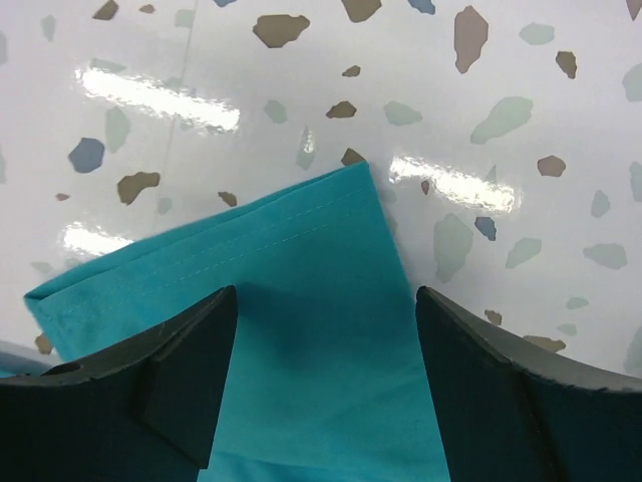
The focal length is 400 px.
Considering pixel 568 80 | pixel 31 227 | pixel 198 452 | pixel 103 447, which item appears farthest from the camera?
pixel 31 227

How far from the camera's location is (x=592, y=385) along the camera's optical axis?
0.06 meters

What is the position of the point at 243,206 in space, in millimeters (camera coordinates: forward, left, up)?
(153, 33, 16)

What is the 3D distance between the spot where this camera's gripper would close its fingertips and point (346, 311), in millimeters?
15

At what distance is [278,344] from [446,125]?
0.11 meters

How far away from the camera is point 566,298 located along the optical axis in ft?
0.52

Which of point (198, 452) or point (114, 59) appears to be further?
point (114, 59)

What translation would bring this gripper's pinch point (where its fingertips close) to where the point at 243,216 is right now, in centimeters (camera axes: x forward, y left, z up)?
(0.3, 3.2, 3.0)

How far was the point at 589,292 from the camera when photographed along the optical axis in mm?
156

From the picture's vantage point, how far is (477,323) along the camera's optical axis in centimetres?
10.2

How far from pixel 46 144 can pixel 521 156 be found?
0.18m

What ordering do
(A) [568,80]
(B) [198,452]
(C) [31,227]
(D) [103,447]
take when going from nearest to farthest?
1. (D) [103,447]
2. (B) [198,452]
3. (A) [568,80]
4. (C) [31,227]

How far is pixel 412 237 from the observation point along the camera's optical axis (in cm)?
15.4

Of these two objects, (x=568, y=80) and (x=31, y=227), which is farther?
(x=31, y=227)

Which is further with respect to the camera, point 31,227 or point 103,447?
point 31,227

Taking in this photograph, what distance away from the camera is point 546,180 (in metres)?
0.15

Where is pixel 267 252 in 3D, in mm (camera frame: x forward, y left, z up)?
(154, 24, -2)

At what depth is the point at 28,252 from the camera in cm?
16.3

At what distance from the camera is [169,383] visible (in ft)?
0.28

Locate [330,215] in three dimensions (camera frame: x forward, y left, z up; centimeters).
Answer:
(15.0, -0.1, 1.2)

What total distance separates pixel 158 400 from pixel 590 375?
0.266 ft

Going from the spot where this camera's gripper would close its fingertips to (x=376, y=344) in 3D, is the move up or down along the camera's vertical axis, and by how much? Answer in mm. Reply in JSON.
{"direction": "down", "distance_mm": 22}

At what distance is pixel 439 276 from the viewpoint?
0.16 metres

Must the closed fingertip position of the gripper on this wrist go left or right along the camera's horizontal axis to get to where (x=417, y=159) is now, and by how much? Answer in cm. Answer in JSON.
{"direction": "right", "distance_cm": 3.4}

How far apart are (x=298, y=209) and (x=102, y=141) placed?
8.0 centimetres

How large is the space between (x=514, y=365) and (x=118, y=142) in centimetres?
15.2

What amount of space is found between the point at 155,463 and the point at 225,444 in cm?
10.1
